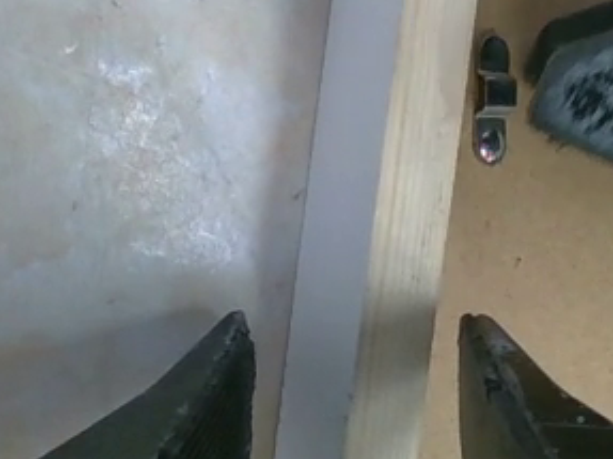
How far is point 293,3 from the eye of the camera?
15.5cm

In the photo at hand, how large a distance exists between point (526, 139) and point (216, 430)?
0.337ft

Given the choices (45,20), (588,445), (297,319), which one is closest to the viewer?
(588,445)

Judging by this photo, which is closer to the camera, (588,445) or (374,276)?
(588,445)

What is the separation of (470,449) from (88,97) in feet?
0.25

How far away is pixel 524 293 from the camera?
18.7 cm

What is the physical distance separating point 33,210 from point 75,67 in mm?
22

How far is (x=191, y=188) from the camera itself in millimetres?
149

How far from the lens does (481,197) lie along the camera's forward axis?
17.9 cm

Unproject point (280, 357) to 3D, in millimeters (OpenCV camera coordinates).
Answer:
(-4, 22, 161)

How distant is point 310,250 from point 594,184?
7.2cm

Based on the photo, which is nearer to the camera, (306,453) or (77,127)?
(77,127)

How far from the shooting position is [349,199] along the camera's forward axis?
5.97 inches

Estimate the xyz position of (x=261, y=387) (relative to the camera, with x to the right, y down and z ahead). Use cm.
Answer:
(-0.8, 2.7, 16.1)

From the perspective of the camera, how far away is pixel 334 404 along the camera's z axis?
0.507 feet

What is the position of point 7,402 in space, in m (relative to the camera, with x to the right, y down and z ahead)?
(-0.043, 0.025, 0.137)

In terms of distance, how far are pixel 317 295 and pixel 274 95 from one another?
0.113ft

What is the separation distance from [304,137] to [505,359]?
0.187 feet

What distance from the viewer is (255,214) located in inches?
6.10

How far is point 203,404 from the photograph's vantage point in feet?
0.34

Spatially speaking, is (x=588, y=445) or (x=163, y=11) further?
(x=163, y=11)

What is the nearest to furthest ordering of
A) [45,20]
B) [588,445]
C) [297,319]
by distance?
[588,445] → [45,20] → [297,319]

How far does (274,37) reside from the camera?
0.15 m
